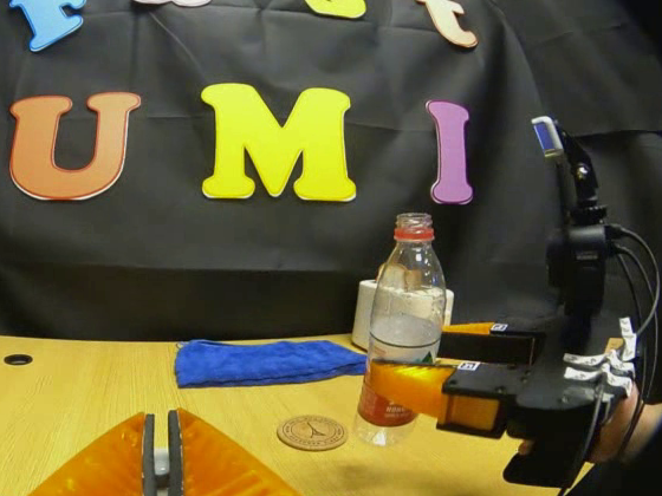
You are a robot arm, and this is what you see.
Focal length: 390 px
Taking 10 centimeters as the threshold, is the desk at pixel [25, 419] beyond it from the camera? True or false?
true
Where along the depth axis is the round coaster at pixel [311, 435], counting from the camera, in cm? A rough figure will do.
42
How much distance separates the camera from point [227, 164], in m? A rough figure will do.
0.76
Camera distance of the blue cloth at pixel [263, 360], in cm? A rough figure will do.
61
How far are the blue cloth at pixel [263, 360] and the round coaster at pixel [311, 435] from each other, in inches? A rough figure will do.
9
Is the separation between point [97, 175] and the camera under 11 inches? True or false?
false
